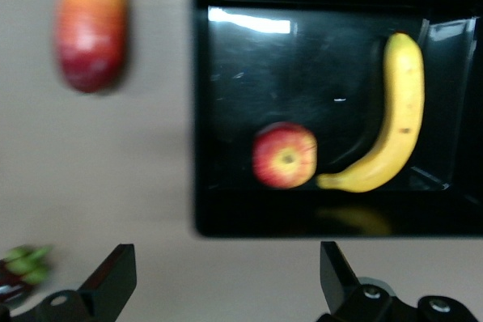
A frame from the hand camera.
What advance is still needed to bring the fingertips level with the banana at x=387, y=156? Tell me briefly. Close to 7.6 inches.
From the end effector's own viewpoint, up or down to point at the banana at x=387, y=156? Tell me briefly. Camera frame says up.
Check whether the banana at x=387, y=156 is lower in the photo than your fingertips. No.
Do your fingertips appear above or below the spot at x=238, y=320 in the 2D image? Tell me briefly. The fingertips appear above the spot at x=238, y=320 in the 2D image.
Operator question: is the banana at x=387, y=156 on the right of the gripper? yes
